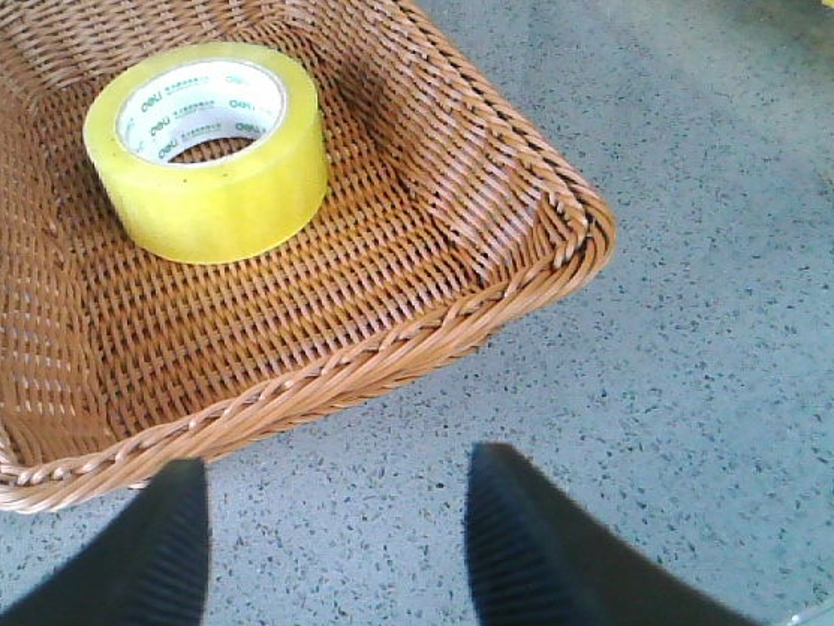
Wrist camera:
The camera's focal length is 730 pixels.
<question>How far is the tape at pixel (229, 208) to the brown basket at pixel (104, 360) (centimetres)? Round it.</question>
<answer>around 9 centimetres</answer>
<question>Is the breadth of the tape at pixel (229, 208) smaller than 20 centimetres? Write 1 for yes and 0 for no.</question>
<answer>1</answer>
